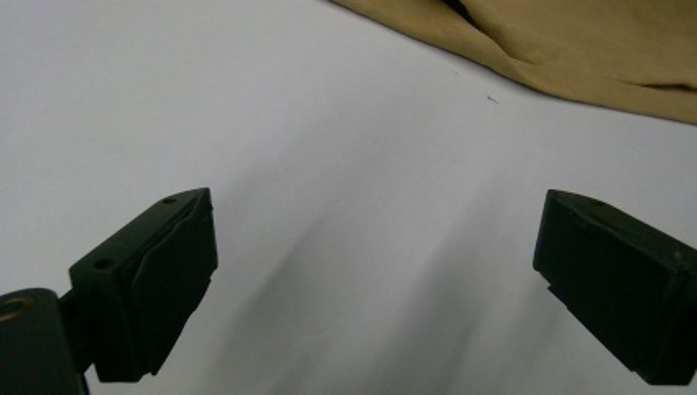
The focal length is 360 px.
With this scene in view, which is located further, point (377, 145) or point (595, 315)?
point (377, 145)

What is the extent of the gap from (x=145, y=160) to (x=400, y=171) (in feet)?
0.321

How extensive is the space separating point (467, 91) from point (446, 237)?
0.068 m

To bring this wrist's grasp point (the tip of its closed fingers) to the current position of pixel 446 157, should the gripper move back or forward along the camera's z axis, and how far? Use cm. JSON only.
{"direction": "forward", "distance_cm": 2.9}

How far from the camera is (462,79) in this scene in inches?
6.15

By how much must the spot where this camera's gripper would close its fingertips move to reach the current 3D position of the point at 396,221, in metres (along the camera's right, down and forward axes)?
(0.008, 0.007, 0.018)

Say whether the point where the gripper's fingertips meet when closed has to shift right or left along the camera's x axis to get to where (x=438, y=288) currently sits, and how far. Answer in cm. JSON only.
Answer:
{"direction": "right", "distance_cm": 2.0}

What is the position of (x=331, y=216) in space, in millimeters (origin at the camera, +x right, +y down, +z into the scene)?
(-6, 7, 129)

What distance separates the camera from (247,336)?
112mm

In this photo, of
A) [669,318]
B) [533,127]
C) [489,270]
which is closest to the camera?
[669,318]

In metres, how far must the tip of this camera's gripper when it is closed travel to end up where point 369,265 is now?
0.024

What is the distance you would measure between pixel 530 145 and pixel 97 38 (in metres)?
0.195

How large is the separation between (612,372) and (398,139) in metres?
0.106

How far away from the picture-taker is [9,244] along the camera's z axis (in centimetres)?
12.2

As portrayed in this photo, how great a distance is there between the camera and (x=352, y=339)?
11.3 cm

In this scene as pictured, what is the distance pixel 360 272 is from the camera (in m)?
0.121

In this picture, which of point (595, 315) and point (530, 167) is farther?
point (530, 167)

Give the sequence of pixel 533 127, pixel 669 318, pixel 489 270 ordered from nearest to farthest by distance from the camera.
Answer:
pixel 669 318
pixel 489 270
pixel 533 127

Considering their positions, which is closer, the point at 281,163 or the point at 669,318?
the point at 669,318

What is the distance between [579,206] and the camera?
8.0cm

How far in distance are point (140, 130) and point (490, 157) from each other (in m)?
0.140

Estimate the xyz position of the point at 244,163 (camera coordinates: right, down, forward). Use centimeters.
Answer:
(-4.0, -1.3, 13.7)

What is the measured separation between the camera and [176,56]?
157 mm

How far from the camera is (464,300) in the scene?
11.9 centimetres

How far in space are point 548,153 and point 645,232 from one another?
0.080m

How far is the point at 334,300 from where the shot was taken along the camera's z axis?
0.118 metres

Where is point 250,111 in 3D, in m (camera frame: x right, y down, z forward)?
(-0.040, -0.036, 0.146)
